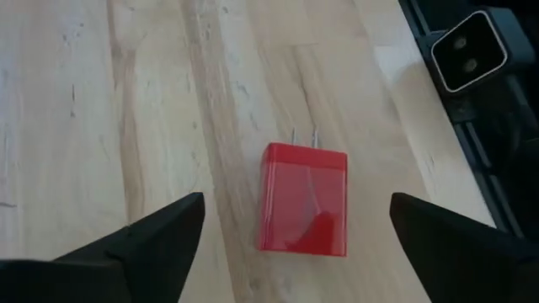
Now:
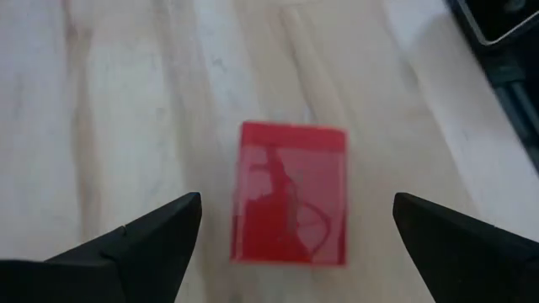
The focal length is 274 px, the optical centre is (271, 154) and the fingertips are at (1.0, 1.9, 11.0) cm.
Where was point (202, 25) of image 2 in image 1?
[229, 56]
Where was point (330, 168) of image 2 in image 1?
[336, 182]
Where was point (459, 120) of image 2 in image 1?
[427, 148]
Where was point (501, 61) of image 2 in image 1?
[460, 105]
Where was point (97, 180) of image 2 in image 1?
[141, 181]
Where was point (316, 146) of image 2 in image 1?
[326, 164]
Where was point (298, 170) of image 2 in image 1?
[312, 183]
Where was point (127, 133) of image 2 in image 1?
[166, 143]
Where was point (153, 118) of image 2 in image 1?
[188, 131]
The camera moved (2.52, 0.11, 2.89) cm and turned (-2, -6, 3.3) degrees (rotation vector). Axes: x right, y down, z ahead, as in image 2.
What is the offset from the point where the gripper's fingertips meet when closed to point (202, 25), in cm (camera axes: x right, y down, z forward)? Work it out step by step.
Same point in image 1: (229, 56)
Lens distortion: small
Corrected for the turn = (229, 56) rotated by (2, 6, -3.3) degrees = (252, 48)
Parallax in x = 252 - 202 = 50 px
Pixels from centre = 252 - 271 = -19 px
Depth = (focal length × move right - pixels from centre × move ahead) / parallax = (274 × 2.52 - (-19) × 2.89) / 50 = (690.48 - (-54.91)) / 50 = 745.39 / 50 = 14.9 cm
Right of the camera = (x - centre x) × depth / focal length = (202 - 271) × 14.9 / 274 = -3.8 cm
Down from the camera = (y - centre y) × depth / focal length = (25 - 154) × 14.9 / 274 = -7.0 cm
Offset = (right, down, depth) - fingertips = (-3.8, -7.0, 14.9) - (1.0, 1.9, 11.0) = (-4.8, -8.9, 3.9) cm
Would closing now pinch that exact spot? no
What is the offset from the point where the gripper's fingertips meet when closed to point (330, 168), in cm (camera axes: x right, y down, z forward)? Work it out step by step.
Same point in image 1: (336, 182)
Lens distortion: small
Corrected for the turn = (336, 182) rotated by (2, 6, -3.3) degrees = (368, 168)
Parallax in x = 368 - 330 = 38 px
Pixels from centre = 368 - 271 = 97 px
Depth = (focal length × move right - pixels from centre × move ahead) / parallax = (274 × 2.52 - 97 × 2.89) / 38 = (690.48 - 280.33) / 38 = 410.15 / 38 = 10.8 cm
Right of the camera = (x - centre x) × depth / focal length = (330 - 271) × 10.8 / 274 = 2.3 cm
Down from the camera = (y - centre y) × depth / focal length = (168 - 154) × 10.8 / 274 = 0.6 cm
Offset = (right, down, depth) - fingertips = (2.3, 0.6, 10.8) - (1.0, 1.9, 11.0) = (1.3, -1.3, -0.2) cm
Would closing now pinch that exact spot? maybe
